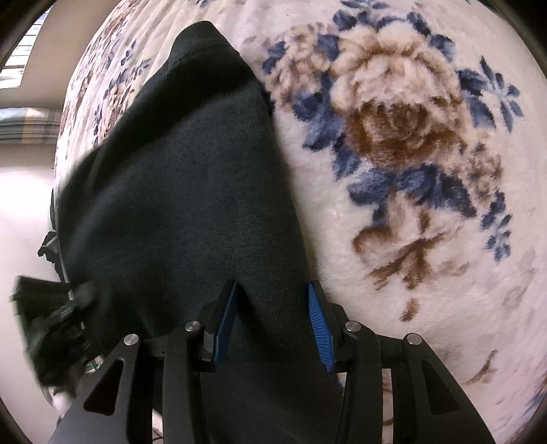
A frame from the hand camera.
Q1. i need the depth for the flowered blanket at (393, 143)
Use cm. Just the number.
A1. 10.0

Q2. How far back from the lens is the dark garment at (191, 191), in cm? Just the number.
A2. 14.8

Q3. How far from the camera would you say the point at (441, 298) is, in cm? Just the number.
A3. 9.8

Q4. Give the depth of the point at (154, 261) relative to the camera. Use cm. Just the number.
A4. 15.9

Q5. Would you say the point at (359, 344) or the point at (452, 254) is farther from the camera?
A5. point at (452, 254)

Q6. How much distance separates the camera from the point at (197, 125), in cm? Just the number.
A6. 14.4

Q7. What depth does the camera see the point at (442, 186) at, in cm? Just the number.
A7. 9.0

